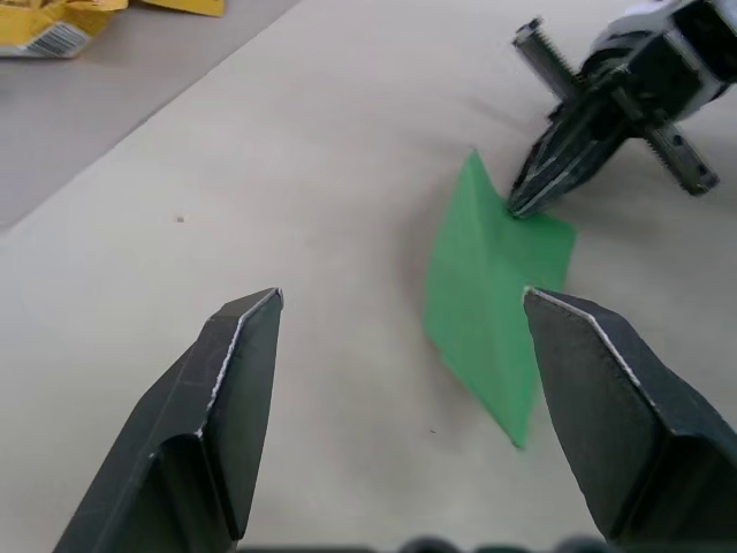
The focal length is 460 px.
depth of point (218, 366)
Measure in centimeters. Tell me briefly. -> The depth is 6.5 cm.
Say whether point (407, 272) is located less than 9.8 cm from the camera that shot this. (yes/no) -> no
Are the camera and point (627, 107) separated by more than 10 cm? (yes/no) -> yes
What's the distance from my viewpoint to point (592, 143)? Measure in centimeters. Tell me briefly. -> The depth is 22.1 cm.
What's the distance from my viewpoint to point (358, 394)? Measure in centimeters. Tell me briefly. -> About 16.9 cm.
